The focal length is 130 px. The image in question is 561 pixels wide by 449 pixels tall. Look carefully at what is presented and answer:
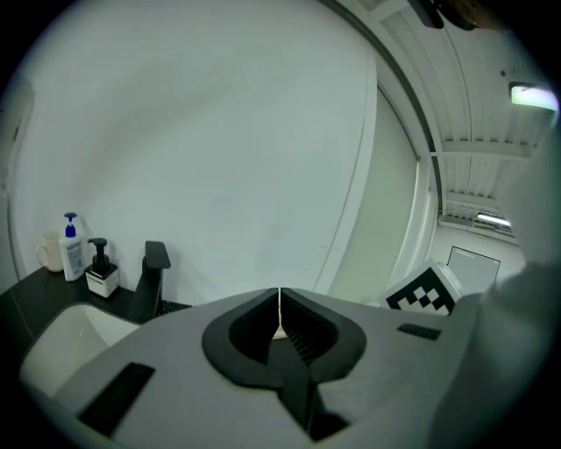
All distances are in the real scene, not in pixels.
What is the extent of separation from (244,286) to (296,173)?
1.217ft

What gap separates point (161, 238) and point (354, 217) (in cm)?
65.3

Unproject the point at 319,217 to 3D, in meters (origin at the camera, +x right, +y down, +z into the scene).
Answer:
(0.135, -0.022, 0.433)

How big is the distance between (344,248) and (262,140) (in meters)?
0.497

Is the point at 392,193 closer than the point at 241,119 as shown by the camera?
No

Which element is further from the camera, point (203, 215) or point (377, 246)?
point (377, 246)

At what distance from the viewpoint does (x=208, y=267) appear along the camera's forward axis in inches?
12.55

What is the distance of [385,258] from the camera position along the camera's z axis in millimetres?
1091

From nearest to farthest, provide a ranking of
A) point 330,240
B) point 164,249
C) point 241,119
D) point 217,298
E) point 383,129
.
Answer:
point 164,249 → point 241,119 → point 217,298 → point 330,240 → point 383,129

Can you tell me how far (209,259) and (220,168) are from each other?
0.757 feet

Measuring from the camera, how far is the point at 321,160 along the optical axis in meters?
0.398

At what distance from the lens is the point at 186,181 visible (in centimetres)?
26.5

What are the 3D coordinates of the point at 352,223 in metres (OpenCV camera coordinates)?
(0.305, -0.002, 0.508)

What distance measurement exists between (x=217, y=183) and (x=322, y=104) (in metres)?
0.446

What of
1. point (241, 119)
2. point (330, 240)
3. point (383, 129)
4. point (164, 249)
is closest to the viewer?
point (164, 249)

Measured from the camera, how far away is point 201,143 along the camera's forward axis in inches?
10.26

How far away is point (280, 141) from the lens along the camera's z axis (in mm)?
336

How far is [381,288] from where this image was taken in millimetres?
1239

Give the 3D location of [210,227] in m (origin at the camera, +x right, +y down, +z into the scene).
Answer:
(-0.170, 0.010, 0.307)

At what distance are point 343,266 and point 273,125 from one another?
0.815 metres

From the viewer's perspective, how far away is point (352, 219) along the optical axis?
1.657 ft

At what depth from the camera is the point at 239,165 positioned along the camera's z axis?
1.009 feet

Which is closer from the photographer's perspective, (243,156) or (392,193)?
(243,156)
